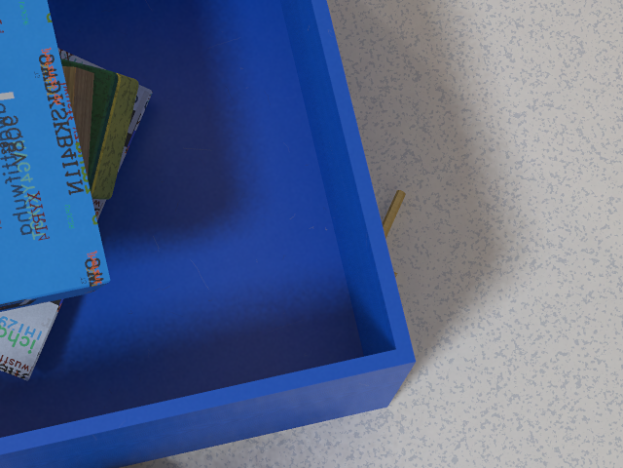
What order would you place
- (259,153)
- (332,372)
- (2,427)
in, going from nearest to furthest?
(332,372), (2,427), (259,153)

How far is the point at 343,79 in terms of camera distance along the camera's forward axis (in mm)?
458

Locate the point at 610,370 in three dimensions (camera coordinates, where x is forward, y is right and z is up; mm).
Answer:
(598, 160, -73)

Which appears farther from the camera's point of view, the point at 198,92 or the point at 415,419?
the point at 198,92

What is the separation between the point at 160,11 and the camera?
0.648m

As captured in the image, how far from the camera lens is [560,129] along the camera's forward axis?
63.2 cm

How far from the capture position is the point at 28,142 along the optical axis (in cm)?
46.3

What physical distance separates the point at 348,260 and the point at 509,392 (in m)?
0.116

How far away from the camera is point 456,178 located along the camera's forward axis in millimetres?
625

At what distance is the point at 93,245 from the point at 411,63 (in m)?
0.252

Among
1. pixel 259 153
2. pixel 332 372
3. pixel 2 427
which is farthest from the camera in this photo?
pixel 259 153

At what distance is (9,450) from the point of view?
0.420 meters

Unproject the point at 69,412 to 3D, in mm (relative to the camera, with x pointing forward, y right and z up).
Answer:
(590, -128, -94)

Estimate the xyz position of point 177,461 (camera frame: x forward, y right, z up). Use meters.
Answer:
(0.586, -0.070, -0.119)

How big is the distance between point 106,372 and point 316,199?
148 millimetres

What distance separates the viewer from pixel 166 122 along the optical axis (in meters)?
0.631

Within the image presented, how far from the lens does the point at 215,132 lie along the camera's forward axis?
0.629 meters

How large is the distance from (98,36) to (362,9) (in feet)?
0.504

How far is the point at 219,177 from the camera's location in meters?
0.622

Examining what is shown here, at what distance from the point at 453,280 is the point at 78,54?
0.249 meters

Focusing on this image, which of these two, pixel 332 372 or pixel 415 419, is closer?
pixel 332 372

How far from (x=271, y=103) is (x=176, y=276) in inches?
4.41
